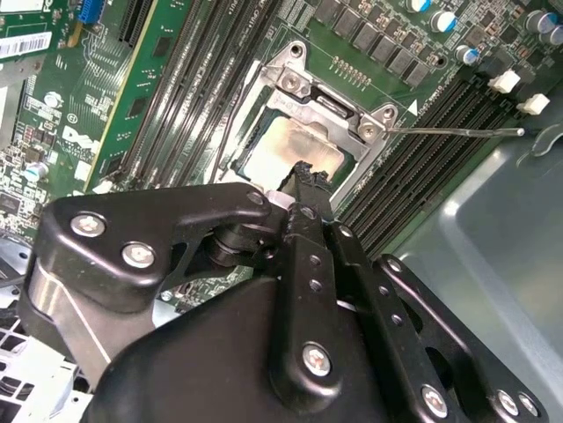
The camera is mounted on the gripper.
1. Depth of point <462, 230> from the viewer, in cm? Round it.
Close to 19 cm.
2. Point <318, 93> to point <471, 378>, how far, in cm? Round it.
roughly 13 cm
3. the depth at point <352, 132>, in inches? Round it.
7 in from the camera.
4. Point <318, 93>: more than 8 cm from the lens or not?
Yep
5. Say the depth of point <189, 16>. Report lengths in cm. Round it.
Close to 15 cm.
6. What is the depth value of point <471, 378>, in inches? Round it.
It's roughly 3 in from the lens.
